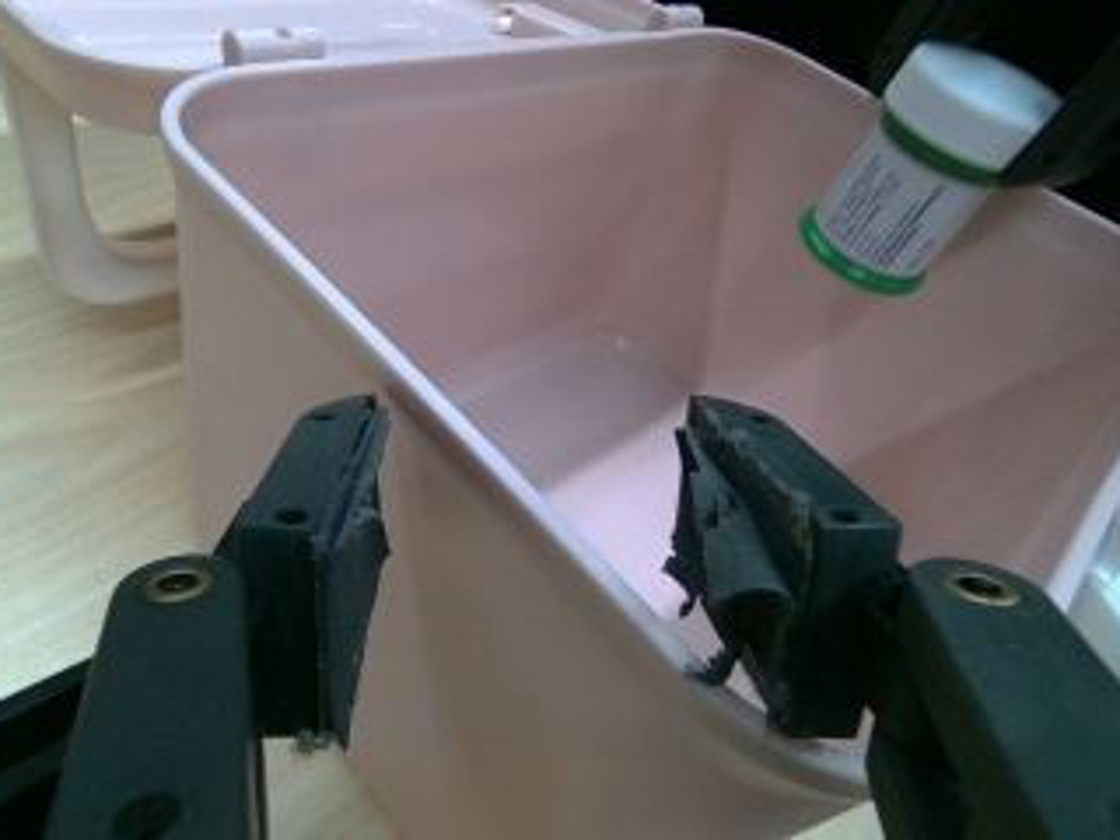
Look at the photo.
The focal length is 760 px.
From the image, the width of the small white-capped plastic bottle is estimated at 3.2 centimeters.
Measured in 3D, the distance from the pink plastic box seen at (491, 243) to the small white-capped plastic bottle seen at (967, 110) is 13.1 centimeters.
